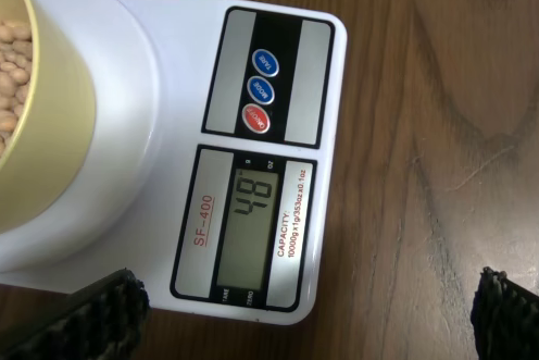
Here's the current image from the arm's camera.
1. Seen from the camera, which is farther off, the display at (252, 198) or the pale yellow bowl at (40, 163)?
The display is the farther one.
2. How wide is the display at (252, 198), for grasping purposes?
0.8 in, roughly.
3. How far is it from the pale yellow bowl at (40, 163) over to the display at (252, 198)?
They're about 3.1 in apart.
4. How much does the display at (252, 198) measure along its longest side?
I'd guess 2.0 in.
